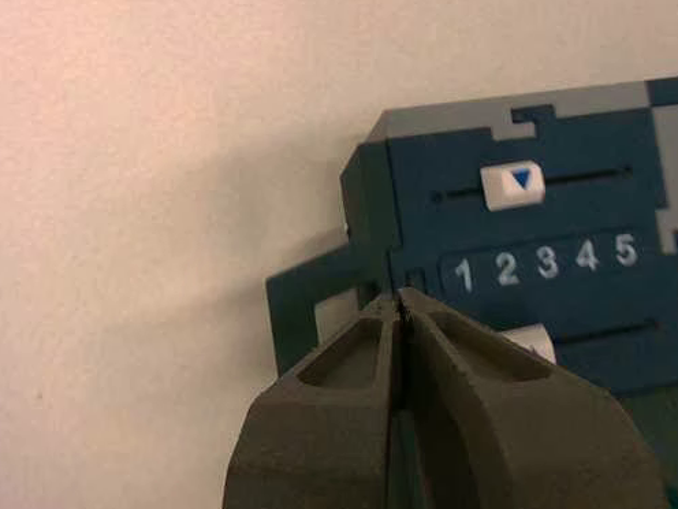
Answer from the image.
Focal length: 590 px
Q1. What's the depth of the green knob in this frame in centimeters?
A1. This image doesn't seem to have a green knob in it.

